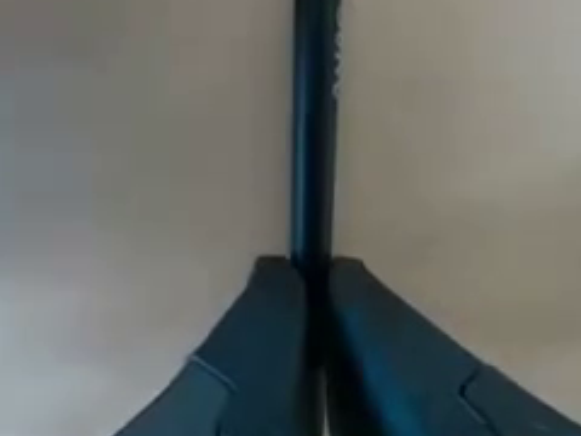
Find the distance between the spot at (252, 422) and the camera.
64 mm
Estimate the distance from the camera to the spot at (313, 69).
87 mm
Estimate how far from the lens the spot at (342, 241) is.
93 mm
